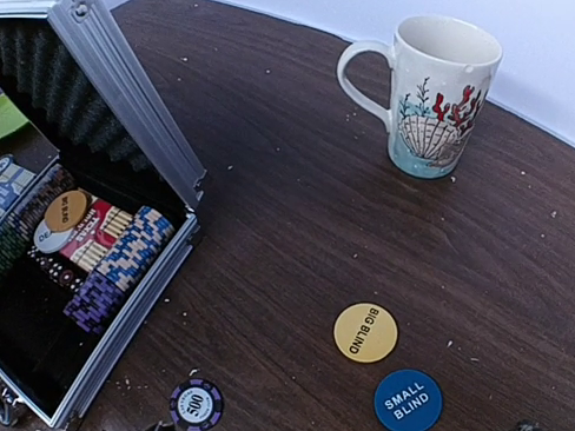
(1) Estimate the distance from the camera to the yellow Big Blind button at (367,333).
Solution: The yellow Big Blind button at (367,333) sits about 12 inches away.
(2) Tell me how wide the yellow Big Blind button at (367,333) is.
Solution: Probably around 2 inches.
(3) Checking: how far is the blue Small Blind button at (408,402) from my camera right now?
Solution: It's about 10 inches away.
(4) What's the length of the vector from the seashell mug at (435,92) to the blue Small Blind button at (408,402)?
Solution: roughly 9 inches
